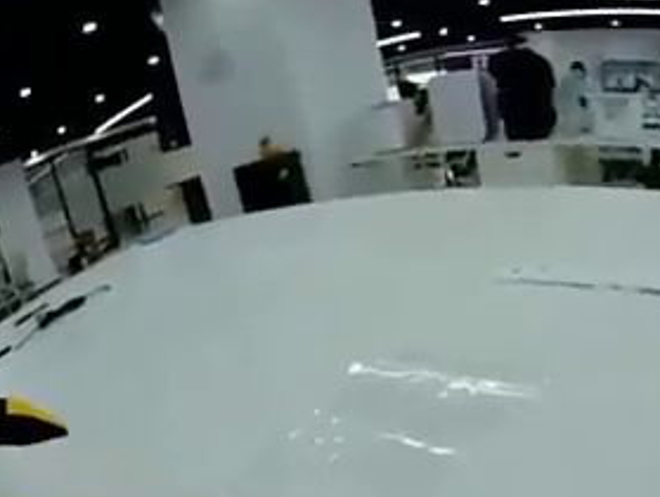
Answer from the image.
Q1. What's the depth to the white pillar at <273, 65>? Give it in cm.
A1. Around 276.4 cm.

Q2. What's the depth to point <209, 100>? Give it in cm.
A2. Around 304.8 cm.

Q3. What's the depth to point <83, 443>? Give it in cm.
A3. Around 43.5 cm.

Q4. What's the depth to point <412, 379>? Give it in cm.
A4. Around 39.0 cm.

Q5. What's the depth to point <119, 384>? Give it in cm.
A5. Around 55.3 cm.

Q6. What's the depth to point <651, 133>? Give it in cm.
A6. Around 213.5 cm.

